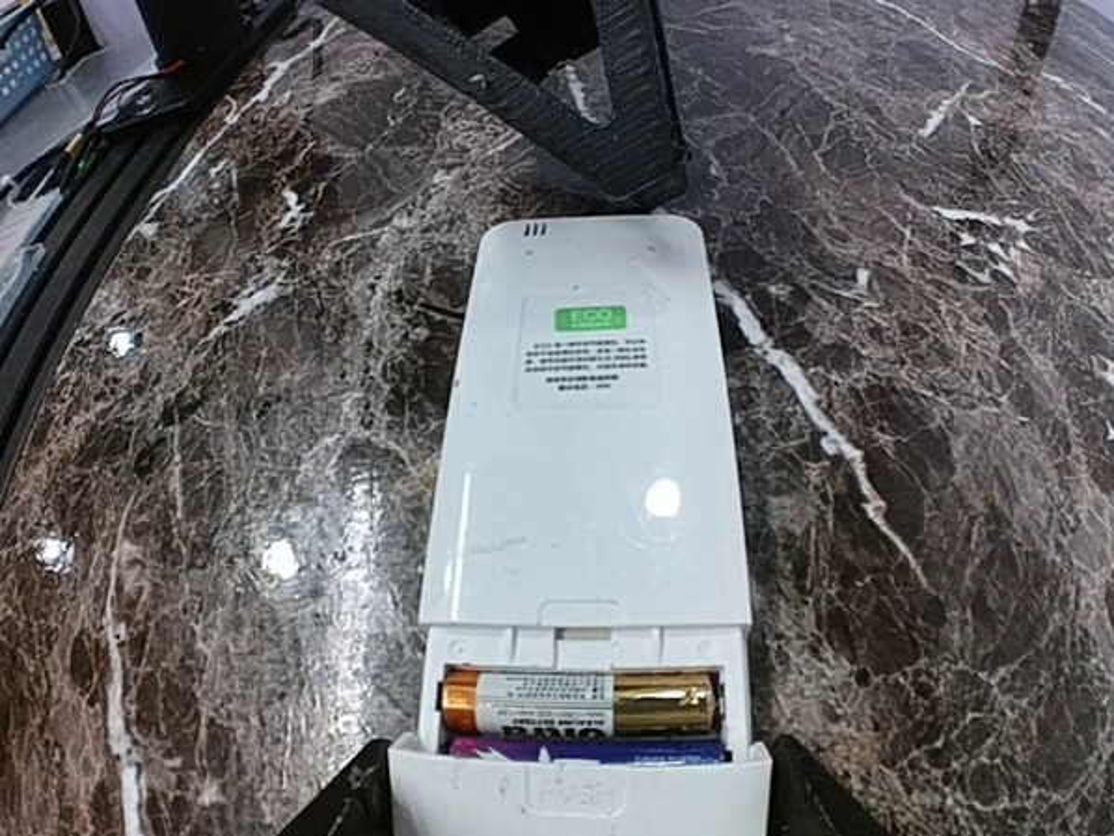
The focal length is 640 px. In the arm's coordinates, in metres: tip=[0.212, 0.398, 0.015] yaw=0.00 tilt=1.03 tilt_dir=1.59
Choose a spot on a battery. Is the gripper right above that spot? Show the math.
Battery: at (487, 702)
Going straight down, the gripper lands at: (581, 772)
Offset right in the picture ≈ -0.014 m
Offset up in the picture ≈ 0.010 m
Picture right, in the arm's axes = (cos(yaw), sin(yaw)) = (cos(0.00), sin(0.00)) = (1.000, 0.000)
Picture up, in the arm's axes = (-sin(yaw), cos(yaw)) = (0.000, 1.000)
Move = offset right · picture right + offset up · picture up = -0.014 · (1.000, 0.000) + 0.010 · (0.000, 1.000) = (-0.014, 0.010) m
New position = tip + move = (0.212, 0.398) + (-0.014, 0.010) = (0.198, 0.408) m
Length of the move = √((-0.014)² + 0.010²) = 0.017 m
Lined up (within 0.02 m)? 0.017 < 0.02, so yes
